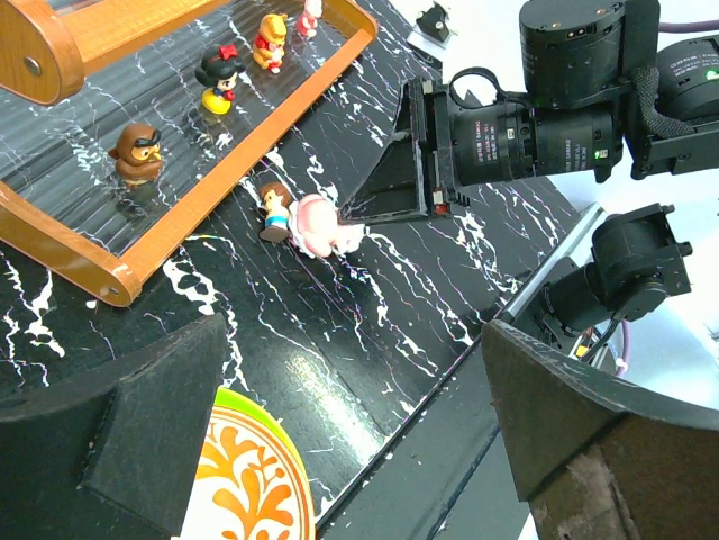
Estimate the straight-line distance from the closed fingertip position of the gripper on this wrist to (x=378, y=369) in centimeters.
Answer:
21.3

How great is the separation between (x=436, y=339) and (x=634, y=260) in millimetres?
191

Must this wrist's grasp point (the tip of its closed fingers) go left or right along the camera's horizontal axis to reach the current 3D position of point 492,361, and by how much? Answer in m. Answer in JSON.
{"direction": "right", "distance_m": 0.043}

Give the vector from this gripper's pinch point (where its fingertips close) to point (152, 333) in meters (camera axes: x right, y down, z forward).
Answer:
(-0.134, 0.019, 0.133)

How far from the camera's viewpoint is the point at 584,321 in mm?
466

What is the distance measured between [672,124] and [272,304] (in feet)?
0.93

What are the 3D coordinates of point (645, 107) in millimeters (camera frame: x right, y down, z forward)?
(163, -95, 248)

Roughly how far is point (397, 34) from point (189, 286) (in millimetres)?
549

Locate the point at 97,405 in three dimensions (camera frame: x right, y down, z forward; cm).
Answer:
(-4.6, 2.3, 7.5)

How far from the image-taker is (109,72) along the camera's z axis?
36.6cm

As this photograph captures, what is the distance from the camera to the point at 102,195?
0.31 metres

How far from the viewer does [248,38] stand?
48.0 centimetres

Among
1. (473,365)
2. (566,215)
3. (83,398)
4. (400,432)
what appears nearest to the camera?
(83,398)

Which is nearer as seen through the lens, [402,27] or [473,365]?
[473,365]

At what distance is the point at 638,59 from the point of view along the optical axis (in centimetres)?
24.1

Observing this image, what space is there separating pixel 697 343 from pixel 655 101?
0.55 metres

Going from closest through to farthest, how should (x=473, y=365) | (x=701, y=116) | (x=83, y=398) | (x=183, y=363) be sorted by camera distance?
(x=83, y=398), (x=183, y=363), (x=701, y=116), (x=473, y=365)

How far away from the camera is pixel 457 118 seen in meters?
0.30

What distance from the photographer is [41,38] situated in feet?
0.49

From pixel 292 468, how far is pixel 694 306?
73.5 cm

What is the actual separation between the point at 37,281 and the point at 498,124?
1.011 feet

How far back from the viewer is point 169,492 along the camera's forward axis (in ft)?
0.34

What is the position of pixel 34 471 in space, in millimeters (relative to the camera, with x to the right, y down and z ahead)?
(-45, 27, 60)

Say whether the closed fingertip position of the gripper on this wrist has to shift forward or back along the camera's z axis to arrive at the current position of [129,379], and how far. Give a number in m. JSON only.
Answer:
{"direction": "back", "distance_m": 0.062}

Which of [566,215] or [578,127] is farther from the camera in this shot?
[566,215]

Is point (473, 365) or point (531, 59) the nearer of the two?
point (531, 59)

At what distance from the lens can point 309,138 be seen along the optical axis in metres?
0.45
